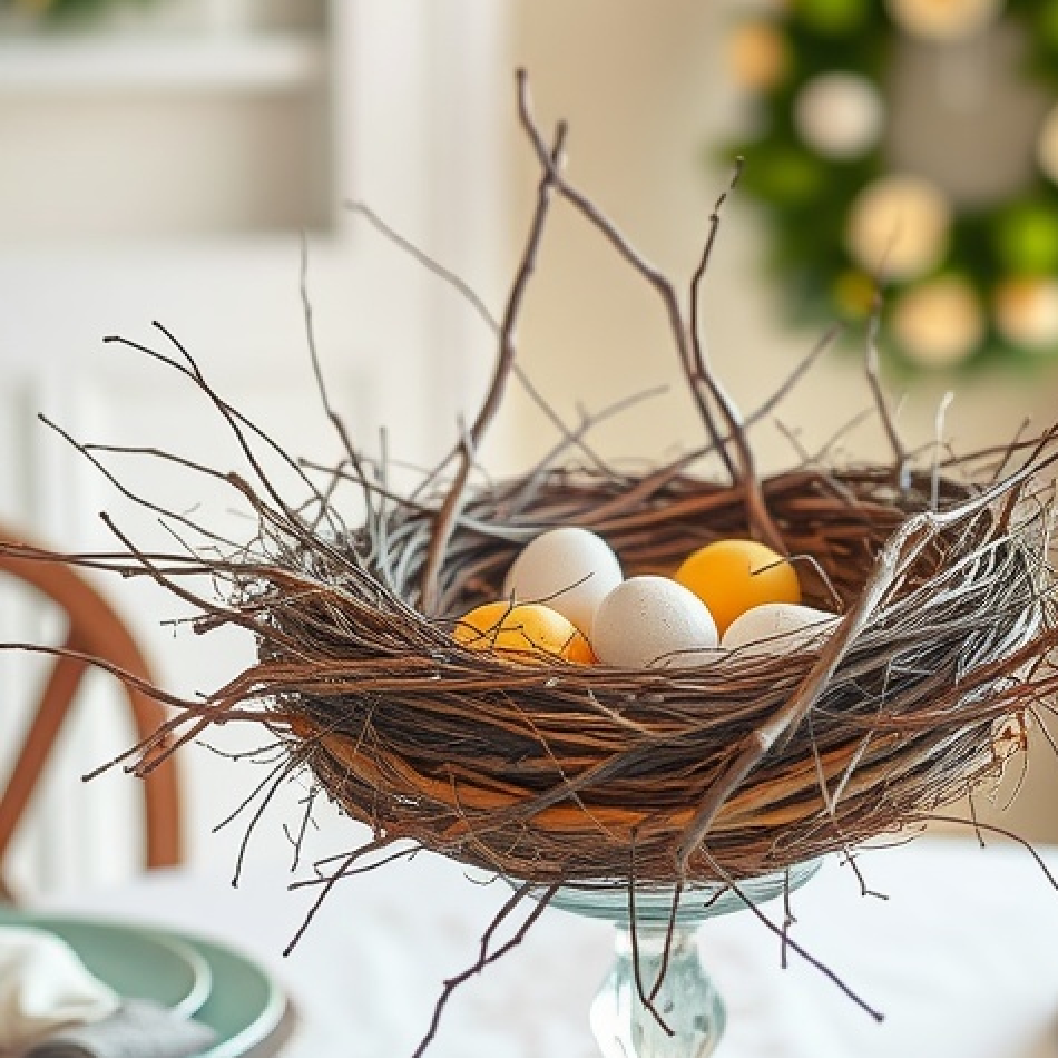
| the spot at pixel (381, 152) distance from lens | 3.48 metres. |
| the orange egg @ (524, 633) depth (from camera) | 1.47 metres. |
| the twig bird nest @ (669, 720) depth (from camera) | 1.36 metres. |
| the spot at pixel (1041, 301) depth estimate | 3.37 metres. |
